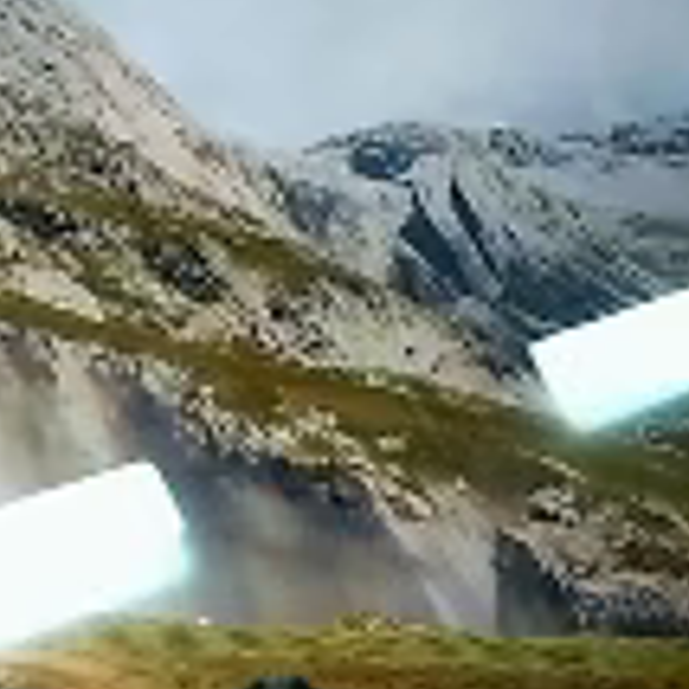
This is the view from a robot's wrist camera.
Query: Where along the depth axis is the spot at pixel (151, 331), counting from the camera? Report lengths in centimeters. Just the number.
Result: 75.9
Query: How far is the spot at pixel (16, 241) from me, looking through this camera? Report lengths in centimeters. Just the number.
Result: 75.9
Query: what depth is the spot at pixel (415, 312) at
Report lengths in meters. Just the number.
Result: 0.831
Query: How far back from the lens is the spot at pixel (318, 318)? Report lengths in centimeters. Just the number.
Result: 80.4
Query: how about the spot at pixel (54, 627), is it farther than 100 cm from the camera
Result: No
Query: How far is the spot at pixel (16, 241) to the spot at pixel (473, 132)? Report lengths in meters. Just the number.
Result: 0.296
